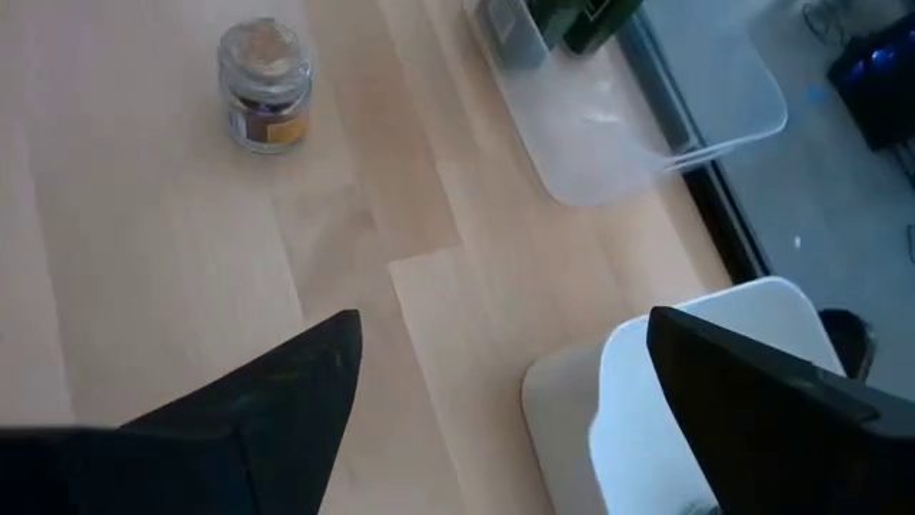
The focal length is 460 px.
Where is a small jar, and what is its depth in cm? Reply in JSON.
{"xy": [265, 66], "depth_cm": 19.5}
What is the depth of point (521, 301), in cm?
27.0
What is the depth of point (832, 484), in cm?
6.0
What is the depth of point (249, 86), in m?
0.197
